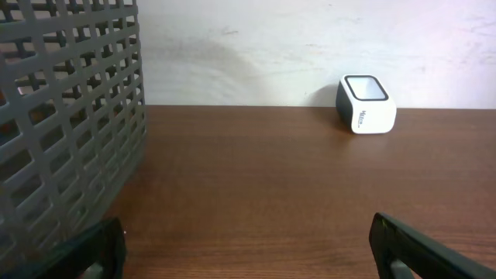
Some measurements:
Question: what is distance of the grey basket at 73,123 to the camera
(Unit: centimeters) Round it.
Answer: The grey basket at 73,123 appears at a camera distance of 23 centimetres.

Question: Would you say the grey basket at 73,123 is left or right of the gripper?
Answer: To reach the grey basket at 73,123, the hand has to go left.

